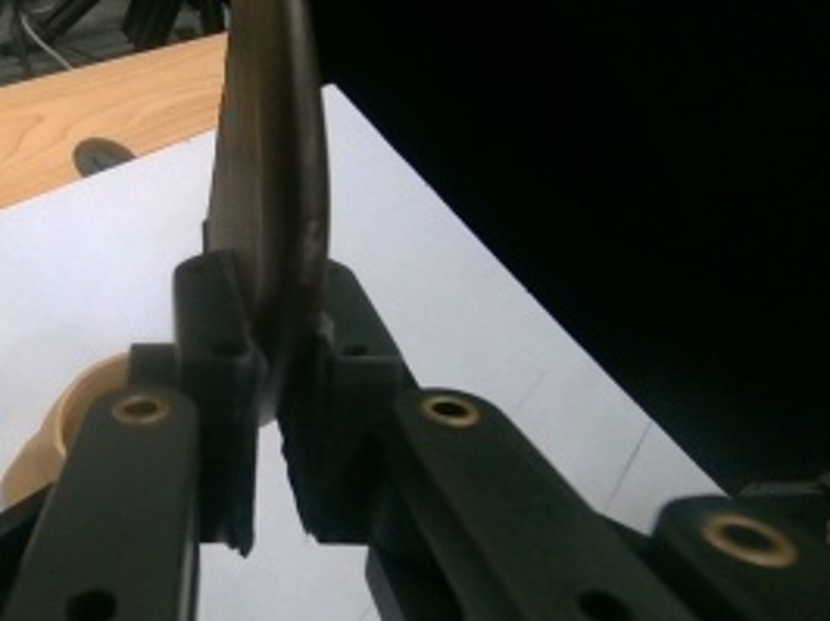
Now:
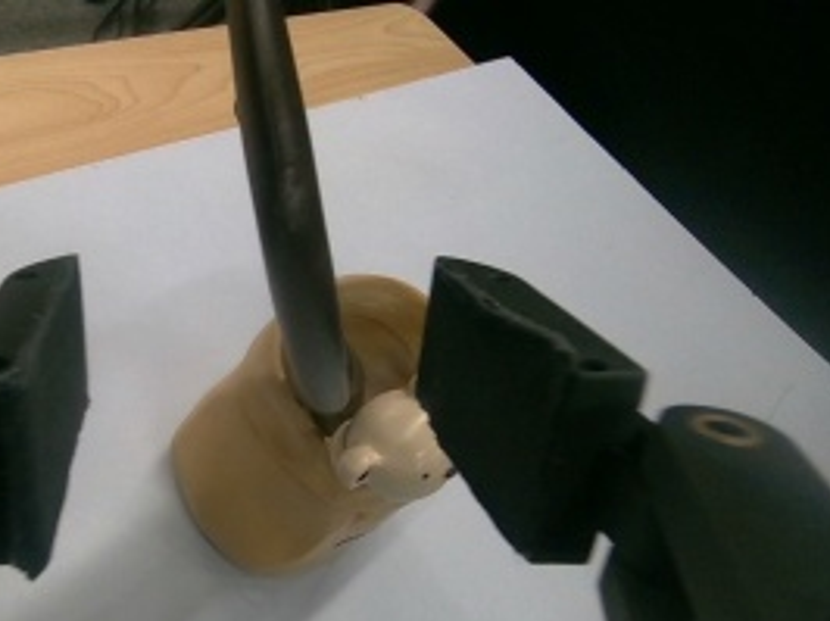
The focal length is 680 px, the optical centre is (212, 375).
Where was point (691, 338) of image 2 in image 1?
[467, 338]
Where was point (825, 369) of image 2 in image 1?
[579, 354]
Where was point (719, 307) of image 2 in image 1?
[496, 308]
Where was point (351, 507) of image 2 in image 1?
hidden
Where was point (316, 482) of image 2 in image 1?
hidden
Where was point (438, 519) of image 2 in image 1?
hidden
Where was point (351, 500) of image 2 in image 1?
hidden
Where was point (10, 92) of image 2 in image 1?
out of view
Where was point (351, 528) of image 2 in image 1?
hidden
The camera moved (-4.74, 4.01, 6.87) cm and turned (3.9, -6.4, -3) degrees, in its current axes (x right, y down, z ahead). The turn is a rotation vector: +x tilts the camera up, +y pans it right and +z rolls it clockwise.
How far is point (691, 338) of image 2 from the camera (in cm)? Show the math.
In image 1: (467, 338)
Lens distortion: small
Corrected for the turn = (467, 338) rotated by (-3.9, 6.4, 3) degrees = (558, 400)
Disparity in x = 558 - 691 = -133 px
Pixels from centre = 558 - 212 = 346 px
Depth = (focal length * move right - pixels from centre * move ahead) / disparity = (680 * (-4.74) - 346 * 6.87) / (-133) = (-3223.2 - 2377.02) / (-133) = -5600.22 / (-133) = 42.1 cm
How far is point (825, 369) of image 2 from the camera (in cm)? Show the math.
In image 1: (579, 354)
Lens distortion: small
Corrected for the turn = (579, 354) rotated by (-3.9, 6.4, 3) degrees = (684, 423)
Disparity in x = 684 - 825 = -141 px
Pixels from centre = 684 - 212 = 472 px
Depth = (focal length * move right - pixels from centre * move ahead) / disparity = (680 * (-4.74) - 472 * 6.87) / (-141) = (-3223.2 - 3242.64) / (-141) = -6465.84 / (-141) = 45.9 cm
